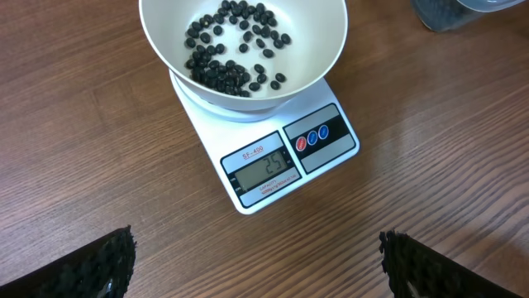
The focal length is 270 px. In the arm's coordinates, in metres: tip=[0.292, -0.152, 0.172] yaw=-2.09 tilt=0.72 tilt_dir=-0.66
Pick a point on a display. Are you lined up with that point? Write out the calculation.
Display: pixel (265, 168)
Spot straight below the gripper: (242, 228)
Offset right in the image: about 0.021 m
Offset up in the image: about 0.059 m
Image right, in the arm's axes = (cos(yaw), sin(yaw)) = (cos(-2.09), sin(-2.09)) = (-0.496, -0.868)
Image up, in the arm's axes = (-sin(yaw), cos(yaw)) = (0.868, -0.496)
Move = offset right * image right + offset up * image up = 0.021 * (-0.496, -0.868) + 0.059 * (0.868, -0.496) = (0.041, -0.047) m
Target = tip + move = (0.292, -0.152) + (0.041, -0.047) = (0.333, -0.199) m
Length of the move = sqrt(0.041^2 + (-0.047)^2) = 0.062 m
Lined up (within 0.02 m)? 0.062 >= 0.02, so no
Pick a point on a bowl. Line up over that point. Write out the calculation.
Bowl: pixel (311, 19)
Spot straight below the gripper: (242, 228)
Offset right in the image: about 0.060 m
Offset up in the image: about 0.203 m
Image right, in the arm's axes = (cos(yaw), sin(yaw)) = (cos(-2.09), sin(-2.09)) = (-0.496, -0.868)
Image up, in the arm's axes = (-sin(yaw), cos(yaw)) = (0.868, -0.496)
Move = offset right * image right + offset up * image up = 0.060 * (-0.496, -0.868) + 0.203 * (0.868, -0.496) = (0.146, -0.153) m
Target = tip + move = (0.292, -0.152) + (0.146, -0.153) = (0.438, -0.305) m
Length of the move = sqrt(0.146^2 + (-0.153)^2) = 0.211 m
Lined up before moving (within 0.02 m)? 0.211 >= 0.02, so no
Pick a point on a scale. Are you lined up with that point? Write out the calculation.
Scale: pixel (274, 146)
Spot straight below the gripper: (242, 228)
Offset right in the image: about 0.030 m
Offset up in the image: about 0.083 m
Image right, in the arm's axes = (cos(yaw), sin(yaw)) = (cos(-2.09), sin(-2.09)) = (-0.496, -0.868)
Image up, in the arm's axes = (-sin(yaw), cos(yaw)) = (0.868, -0.496)
Move = offset right * image right + offset up * image up = 0.030 * (-0.496, -0.868) + 0.083 * (0.868, -0.496) = (0.057, -0.067) m
Target = tip + move = (0.292, -0.152) + (0.057, -0.067) = (0.349, -0.219) m
Length of the move = sqrt(0.057^2 + (-0.067)^2) = 0.088 m
Lined up (within 0.02 m)? 0.088 >= 0.02, so no
